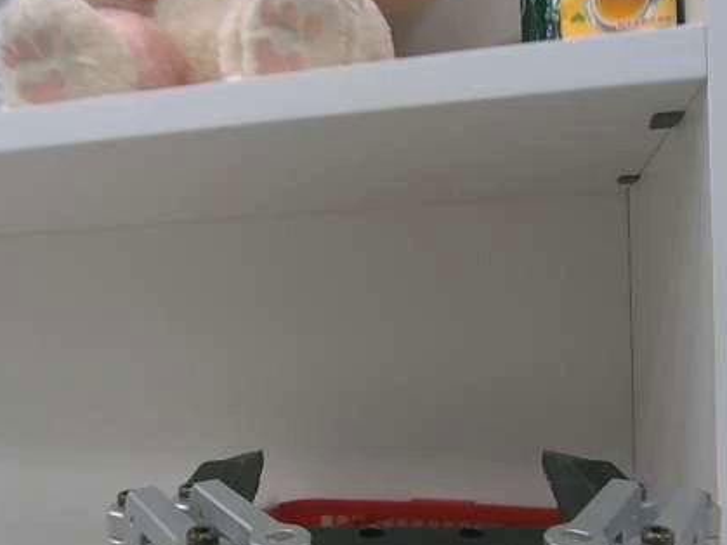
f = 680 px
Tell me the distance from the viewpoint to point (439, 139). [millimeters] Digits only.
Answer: 296
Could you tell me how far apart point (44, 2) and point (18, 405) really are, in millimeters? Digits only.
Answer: 385
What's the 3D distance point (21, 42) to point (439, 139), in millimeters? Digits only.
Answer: 193
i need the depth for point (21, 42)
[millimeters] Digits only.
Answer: 312
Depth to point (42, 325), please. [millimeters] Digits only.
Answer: 569
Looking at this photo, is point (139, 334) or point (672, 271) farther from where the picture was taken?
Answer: point (139, 334)
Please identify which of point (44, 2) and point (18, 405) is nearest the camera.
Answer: point (44, 2)
